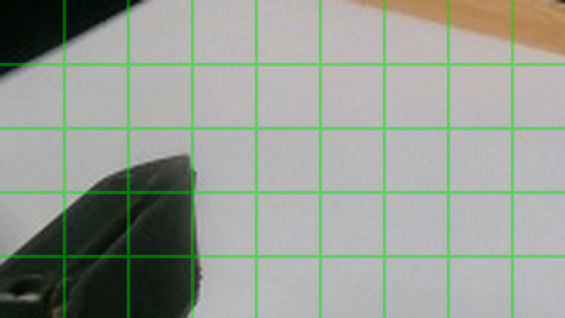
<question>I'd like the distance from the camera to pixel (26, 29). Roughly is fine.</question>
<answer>118 centimetres.</answer>
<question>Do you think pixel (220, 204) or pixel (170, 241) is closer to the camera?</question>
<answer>Pixel (170, 241).</answer>
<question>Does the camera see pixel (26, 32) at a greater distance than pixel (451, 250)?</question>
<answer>Yes.</answer>
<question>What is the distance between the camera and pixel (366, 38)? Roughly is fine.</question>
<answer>50 centimetres.</answer>
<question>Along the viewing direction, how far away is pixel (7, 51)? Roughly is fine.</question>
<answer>117 centimetres.</answer>
